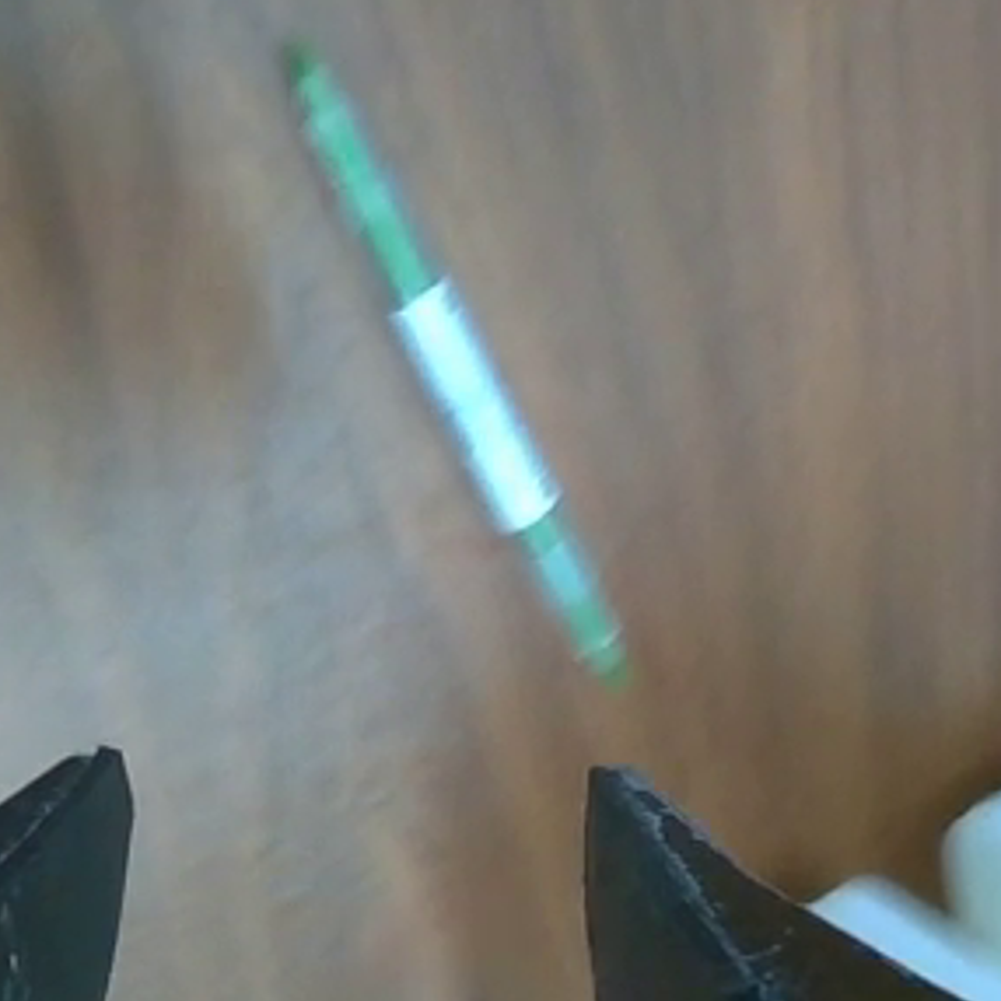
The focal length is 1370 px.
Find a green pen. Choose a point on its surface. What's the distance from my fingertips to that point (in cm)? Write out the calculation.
Where the fingertips would meet: at (349, 804), depth ≈ 14.8 cm
Green pen: at (446, 348), depth ≈ 24.9 cm
Forward = object depth - fingertip depth = 24.9 - 14.8 = 10.1 cm
Right of the fingertips ≈ 1.2 cm
Down from the fingertips ≈ -6.6 cm
Straight-line distance = √(forward² + right² + down²) = √(10.1² + 1.2² + (-6.6)²) = 12.1 cm
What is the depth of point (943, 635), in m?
0.308
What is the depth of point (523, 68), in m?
0.237
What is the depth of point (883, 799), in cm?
31.9
